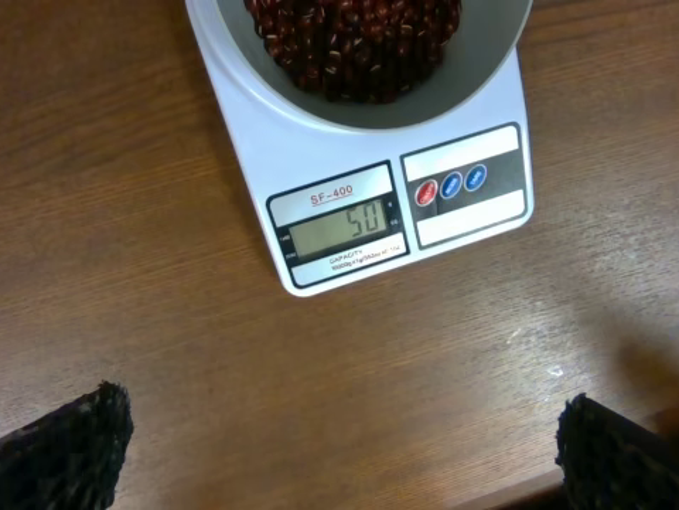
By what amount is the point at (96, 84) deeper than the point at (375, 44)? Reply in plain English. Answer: It's 3.4 centimetres deeper.
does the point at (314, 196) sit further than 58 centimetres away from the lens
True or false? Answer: False
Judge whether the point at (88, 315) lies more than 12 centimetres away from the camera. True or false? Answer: True
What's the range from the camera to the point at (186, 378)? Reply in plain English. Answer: Roughly 28.0 centimetres from the viewpoint.
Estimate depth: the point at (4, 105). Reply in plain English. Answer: The point at (4, 105) sits about 23.0 centimetres away.
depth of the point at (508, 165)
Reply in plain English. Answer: Around 25.2 centimetres.
